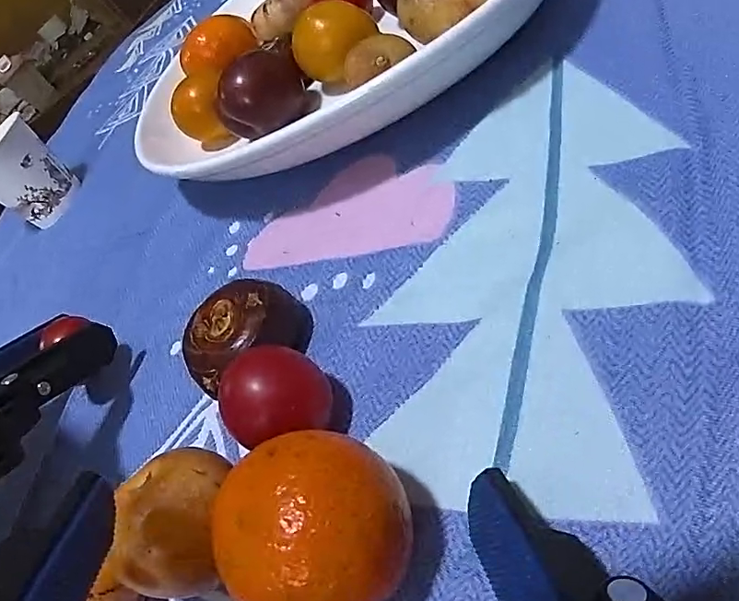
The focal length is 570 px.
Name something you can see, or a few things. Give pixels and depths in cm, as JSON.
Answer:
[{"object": "dark brown fruit", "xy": [240, 331], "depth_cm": 16.9}, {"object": "yellow-orange fruit", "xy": [167, 532], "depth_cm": 12.3}, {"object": "mandarin", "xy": [311, 532], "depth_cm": 9.9}, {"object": "small red tomato", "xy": [275, 395], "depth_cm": 14.1}]

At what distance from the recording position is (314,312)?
18.7cm

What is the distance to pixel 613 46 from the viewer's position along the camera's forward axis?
0.594 feet

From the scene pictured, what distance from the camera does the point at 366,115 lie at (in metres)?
0.183

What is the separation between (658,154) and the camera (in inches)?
5.81

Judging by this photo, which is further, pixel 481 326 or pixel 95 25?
pixel 95 25

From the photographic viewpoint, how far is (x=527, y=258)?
0.504 feet

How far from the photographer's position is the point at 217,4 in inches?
19.55

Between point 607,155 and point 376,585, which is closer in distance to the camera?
point 376,585

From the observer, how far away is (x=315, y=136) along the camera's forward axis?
0.610ft

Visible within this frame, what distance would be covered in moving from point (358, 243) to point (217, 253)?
7.5 cm

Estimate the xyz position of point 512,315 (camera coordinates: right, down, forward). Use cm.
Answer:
(3.8, 0.4, 14.6)

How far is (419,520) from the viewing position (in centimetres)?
12.8

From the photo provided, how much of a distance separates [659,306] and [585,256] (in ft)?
0.086

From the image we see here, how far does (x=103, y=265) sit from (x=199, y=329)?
0.156 m

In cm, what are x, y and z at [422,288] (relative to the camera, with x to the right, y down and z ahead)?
(1.6, -0.3, 16.8)

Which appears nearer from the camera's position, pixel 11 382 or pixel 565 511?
pixel 565 511

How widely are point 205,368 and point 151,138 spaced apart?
0.165 m
